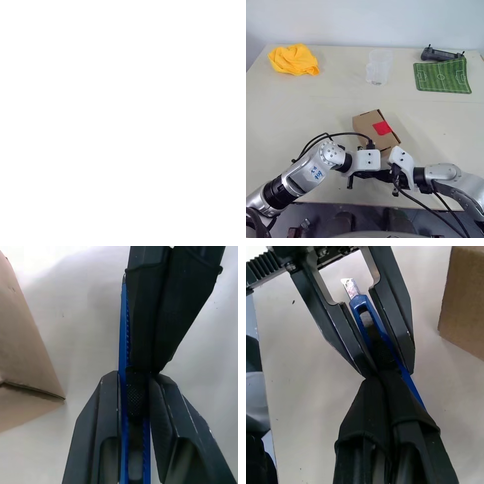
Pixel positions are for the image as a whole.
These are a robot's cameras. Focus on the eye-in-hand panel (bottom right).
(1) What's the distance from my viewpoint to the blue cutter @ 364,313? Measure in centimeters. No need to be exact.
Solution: 12 cm from the camera.
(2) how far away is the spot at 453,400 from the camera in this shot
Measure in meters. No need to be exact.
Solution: It's 0.12 m away.
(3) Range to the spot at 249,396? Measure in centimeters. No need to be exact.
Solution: That's 29 cm.
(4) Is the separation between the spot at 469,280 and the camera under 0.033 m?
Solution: no
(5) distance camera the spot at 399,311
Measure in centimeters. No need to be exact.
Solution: The spot at 399,311 sits about 9 cm away.
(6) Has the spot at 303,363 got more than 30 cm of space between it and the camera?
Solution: no
